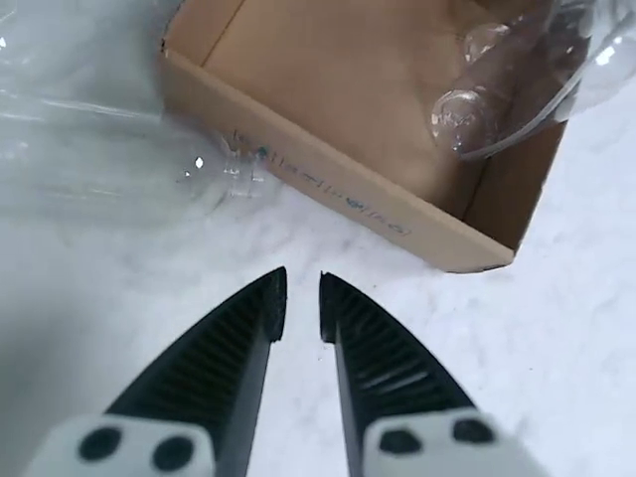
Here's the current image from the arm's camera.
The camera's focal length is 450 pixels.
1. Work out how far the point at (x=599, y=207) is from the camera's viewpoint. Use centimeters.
25.9
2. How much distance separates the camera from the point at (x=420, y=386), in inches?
3.6
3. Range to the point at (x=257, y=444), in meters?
0.193
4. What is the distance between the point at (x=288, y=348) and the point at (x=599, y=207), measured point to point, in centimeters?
19.5
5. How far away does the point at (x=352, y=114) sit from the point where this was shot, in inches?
8.8
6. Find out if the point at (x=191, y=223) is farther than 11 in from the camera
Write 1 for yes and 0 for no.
0
